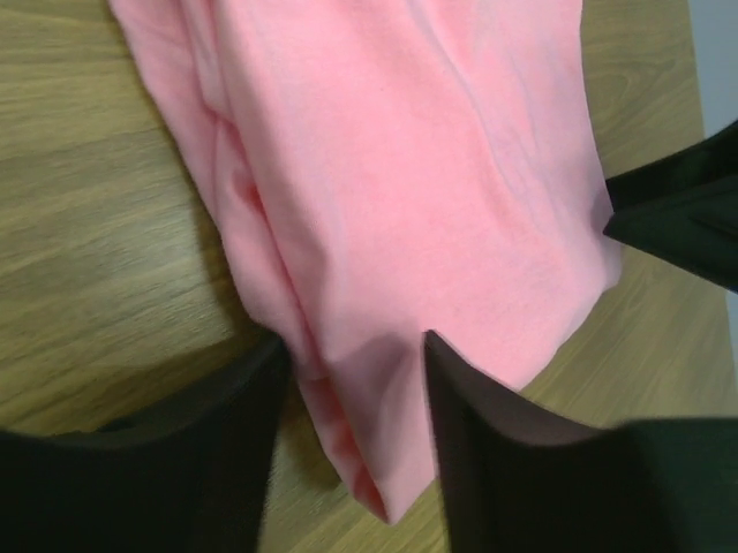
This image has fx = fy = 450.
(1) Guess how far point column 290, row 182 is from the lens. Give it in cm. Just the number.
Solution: 12.5
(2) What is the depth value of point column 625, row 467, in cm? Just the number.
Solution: 3.6
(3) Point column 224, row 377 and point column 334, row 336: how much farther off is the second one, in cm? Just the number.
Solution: 3.4
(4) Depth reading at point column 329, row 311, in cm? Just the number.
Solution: 13.3
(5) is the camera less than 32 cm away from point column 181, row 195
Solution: Yes.
